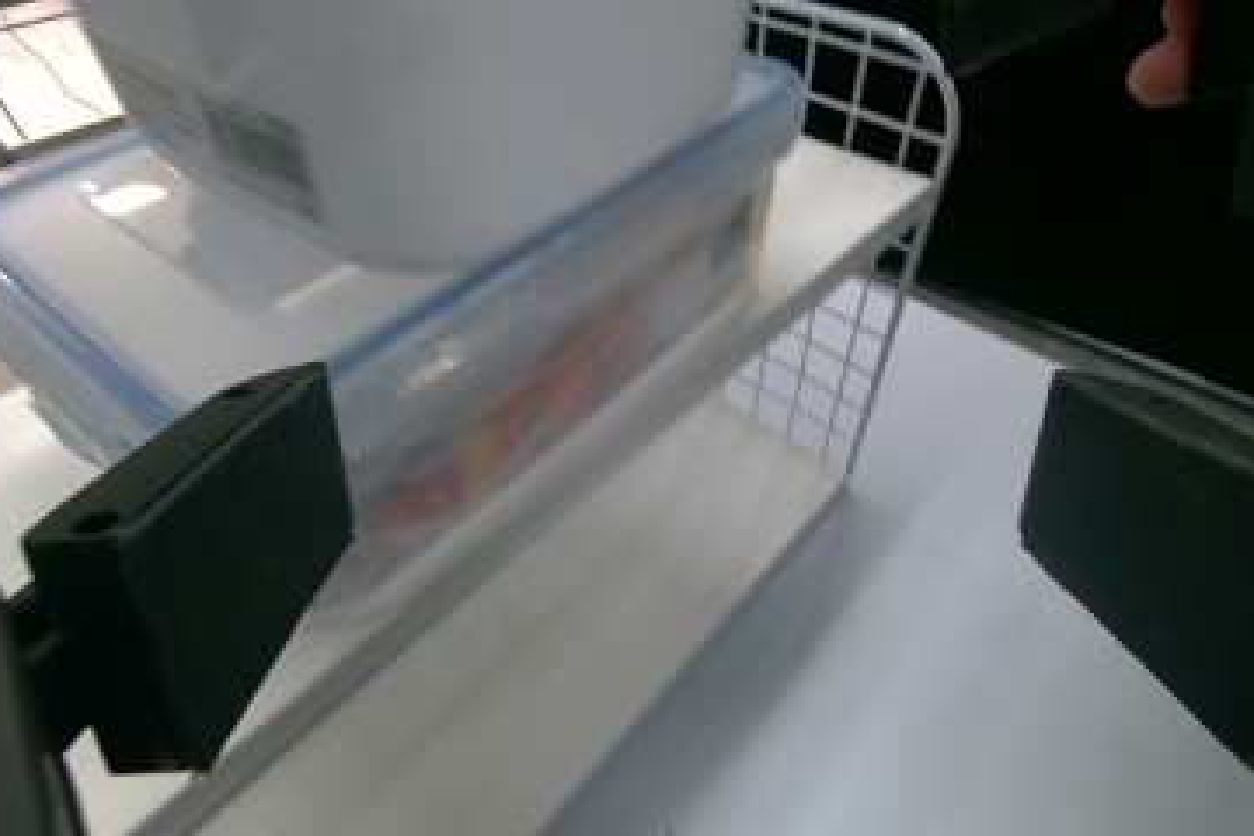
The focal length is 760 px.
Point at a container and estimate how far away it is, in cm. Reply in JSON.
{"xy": [134, 290], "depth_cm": 14.2}
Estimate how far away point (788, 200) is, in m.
0.295
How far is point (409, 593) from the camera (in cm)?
17.3
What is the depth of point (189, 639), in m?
0.064
